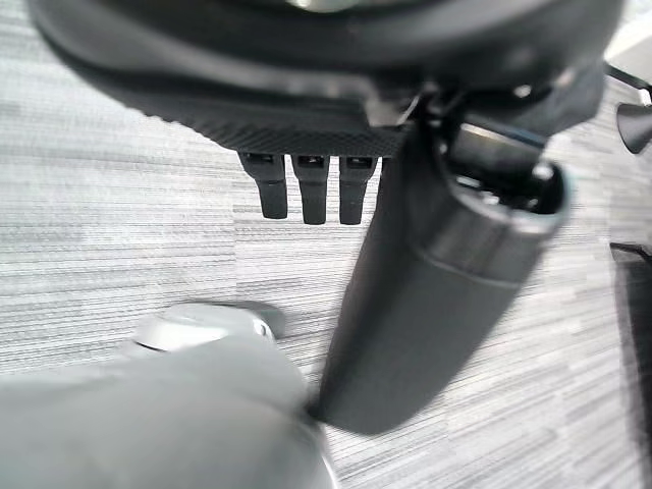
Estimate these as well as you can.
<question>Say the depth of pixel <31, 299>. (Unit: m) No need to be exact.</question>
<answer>0.48</answer>
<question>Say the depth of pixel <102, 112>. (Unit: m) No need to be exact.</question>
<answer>0.53</answer>
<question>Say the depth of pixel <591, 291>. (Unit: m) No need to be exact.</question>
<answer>1.11</answer>
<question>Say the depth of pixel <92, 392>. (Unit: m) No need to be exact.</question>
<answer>0.16</answer>
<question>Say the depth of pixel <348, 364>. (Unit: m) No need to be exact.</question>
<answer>0.07</answer>
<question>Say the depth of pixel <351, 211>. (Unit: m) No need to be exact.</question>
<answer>0.16</answer>
